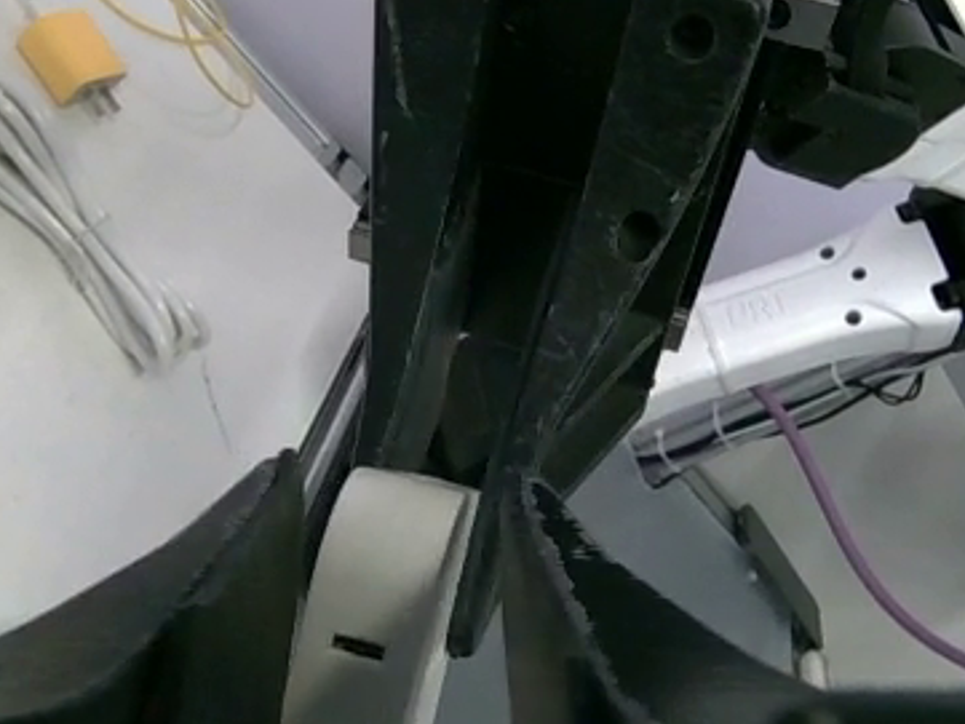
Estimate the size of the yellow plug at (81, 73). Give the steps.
Actual size ≈ 6.0 cm
Endpoints: (44, 17), (108, 113)
Apparent size = √((108 − 44)² + (113 − 17)²) = 115 px
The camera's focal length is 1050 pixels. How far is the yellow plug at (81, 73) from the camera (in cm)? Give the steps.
Distance from the camera = focal length × actual size / apparent size = 1050 × 6.0 / 115 = 54.8 cm
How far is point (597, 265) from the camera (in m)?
0.176
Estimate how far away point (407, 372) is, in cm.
18.1
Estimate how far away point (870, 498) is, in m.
1.009
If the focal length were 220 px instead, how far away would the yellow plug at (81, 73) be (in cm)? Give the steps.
Distance from the camera = focal length × actual size / apparent size = 220 × 6.0 / 115 = 11.5 cm
